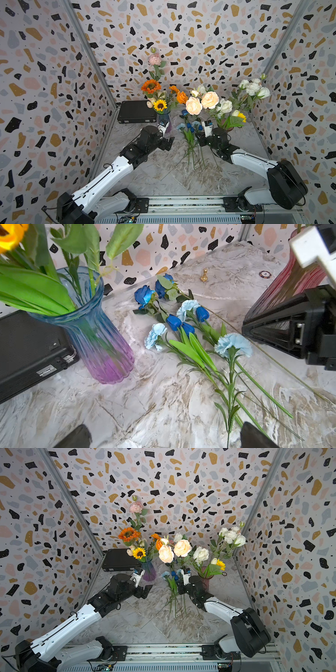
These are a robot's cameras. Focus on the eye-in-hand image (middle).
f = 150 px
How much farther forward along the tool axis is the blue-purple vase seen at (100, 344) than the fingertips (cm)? About 16.8 cm along the axis.
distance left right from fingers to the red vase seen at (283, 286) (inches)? It's 9.3 in right.
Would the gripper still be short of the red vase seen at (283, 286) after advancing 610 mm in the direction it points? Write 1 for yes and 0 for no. 0
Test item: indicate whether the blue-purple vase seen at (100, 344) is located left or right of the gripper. Left!
